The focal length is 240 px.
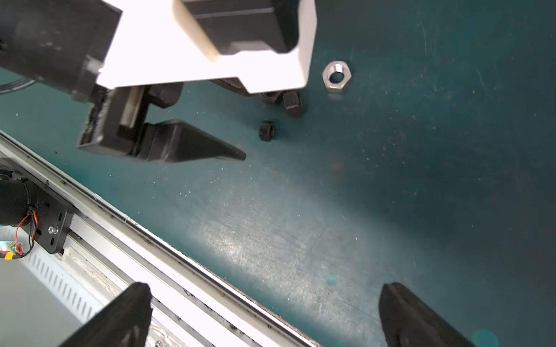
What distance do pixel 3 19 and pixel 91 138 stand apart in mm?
51

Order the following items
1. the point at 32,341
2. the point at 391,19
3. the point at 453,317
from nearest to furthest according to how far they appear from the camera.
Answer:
the point at 453,317, the point at 391,19, the point at 32,341

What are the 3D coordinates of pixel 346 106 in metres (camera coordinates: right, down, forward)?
(0.064, -0.060, 0.230)

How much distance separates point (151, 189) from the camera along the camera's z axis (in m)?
0.28

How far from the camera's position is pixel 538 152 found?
0.631 ft

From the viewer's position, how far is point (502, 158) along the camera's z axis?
0.648 ft

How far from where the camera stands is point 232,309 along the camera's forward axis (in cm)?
24.7

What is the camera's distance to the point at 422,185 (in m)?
0.21

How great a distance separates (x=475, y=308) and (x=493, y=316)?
0.01m

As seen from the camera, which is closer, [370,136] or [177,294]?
[370,136]

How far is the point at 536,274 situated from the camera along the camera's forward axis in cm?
18.9

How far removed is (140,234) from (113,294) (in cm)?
7.7

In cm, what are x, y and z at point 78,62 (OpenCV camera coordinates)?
(-9.0, -4.7, 9.9)

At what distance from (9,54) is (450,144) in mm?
280

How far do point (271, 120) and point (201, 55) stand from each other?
6.83 inches

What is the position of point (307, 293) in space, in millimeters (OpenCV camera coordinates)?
(26, 103, 229)

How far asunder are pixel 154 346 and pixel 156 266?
8.0cm

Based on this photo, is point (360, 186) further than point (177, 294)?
No

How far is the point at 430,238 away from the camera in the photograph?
0.21m

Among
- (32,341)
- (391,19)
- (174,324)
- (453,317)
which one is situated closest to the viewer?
(453,317)

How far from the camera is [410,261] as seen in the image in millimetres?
210

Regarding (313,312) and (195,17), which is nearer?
(195,17)

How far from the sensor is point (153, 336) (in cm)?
26.8
